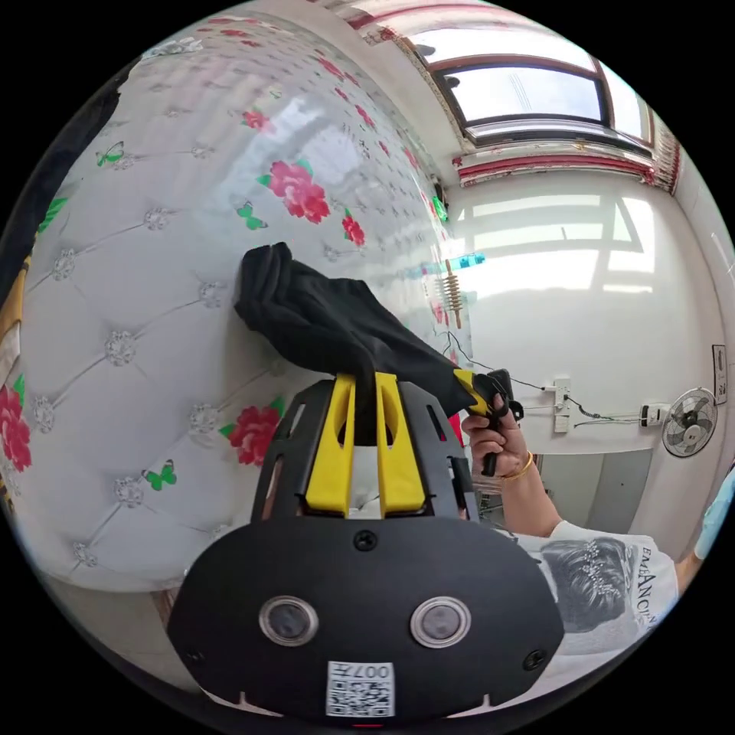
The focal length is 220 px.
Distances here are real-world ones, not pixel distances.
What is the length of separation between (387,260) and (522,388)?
3.354 feet

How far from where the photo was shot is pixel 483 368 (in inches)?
45.81

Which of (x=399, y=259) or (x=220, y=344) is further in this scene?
(x=399, y=259)

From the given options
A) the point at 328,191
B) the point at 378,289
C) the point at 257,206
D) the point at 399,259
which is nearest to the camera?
the point at 257,206

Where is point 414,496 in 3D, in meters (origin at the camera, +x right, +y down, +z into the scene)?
(0.015, 0.039, 0.061)

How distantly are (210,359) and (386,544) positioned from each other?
21.8cm

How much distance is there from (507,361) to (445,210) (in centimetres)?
111.5

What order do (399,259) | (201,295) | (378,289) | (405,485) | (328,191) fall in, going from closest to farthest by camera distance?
1. (405,485)
2. (201,295)
3. (328,191)
4. (378,289)
5. (399,259)

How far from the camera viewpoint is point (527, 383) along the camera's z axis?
999mm

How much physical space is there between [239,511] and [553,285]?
1549 mm

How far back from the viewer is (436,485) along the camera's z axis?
2.53 inches

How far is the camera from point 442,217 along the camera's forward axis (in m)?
1.133

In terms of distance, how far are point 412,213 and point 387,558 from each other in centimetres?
95.3

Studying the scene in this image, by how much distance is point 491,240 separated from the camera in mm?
1119

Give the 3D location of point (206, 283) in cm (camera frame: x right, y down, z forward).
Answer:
(-16.6, -9.1, 17.1)

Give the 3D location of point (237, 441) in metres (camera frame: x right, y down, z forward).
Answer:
(-0.140, 0.072, 0.197)

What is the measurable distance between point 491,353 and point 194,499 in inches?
52.81

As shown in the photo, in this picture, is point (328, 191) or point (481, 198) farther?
point (481, 198)

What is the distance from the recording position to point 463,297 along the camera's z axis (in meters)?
1.174

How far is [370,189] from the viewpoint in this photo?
45.2 cm

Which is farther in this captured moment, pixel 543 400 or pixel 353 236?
pixel 543 400

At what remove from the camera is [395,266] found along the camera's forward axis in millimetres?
540

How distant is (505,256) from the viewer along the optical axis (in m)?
1.068
